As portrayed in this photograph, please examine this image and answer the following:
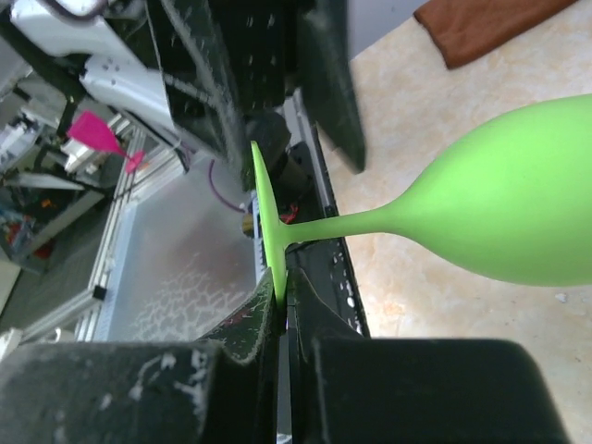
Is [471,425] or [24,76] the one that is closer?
[471,425]

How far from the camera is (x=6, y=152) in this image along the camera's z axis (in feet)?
8.649

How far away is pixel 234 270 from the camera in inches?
20.77

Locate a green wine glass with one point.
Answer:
(518,203)

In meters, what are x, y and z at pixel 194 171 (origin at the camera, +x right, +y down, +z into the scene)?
(-0.215, -0.114, 0.771)

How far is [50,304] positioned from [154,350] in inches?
135.09

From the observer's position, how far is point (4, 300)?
11.167 feet

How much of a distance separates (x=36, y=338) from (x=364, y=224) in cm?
85.6

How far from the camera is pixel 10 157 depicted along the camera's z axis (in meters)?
2.602

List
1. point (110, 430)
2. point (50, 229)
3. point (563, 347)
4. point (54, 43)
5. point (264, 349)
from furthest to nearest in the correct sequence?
point (50, 229)
point (54, 43)
point (563, 347)
point (264, 349)
point (110, 430)

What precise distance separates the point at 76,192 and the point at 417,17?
3347 mm

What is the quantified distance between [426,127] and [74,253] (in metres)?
3.327

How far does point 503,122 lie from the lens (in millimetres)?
135

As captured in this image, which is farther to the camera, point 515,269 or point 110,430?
point 515,269

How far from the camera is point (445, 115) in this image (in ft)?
1.475

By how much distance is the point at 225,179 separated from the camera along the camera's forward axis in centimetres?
67.7

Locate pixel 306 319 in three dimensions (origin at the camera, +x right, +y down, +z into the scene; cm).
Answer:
(0.3, 2.3, 9.0)

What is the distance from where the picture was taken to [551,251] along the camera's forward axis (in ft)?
0.410
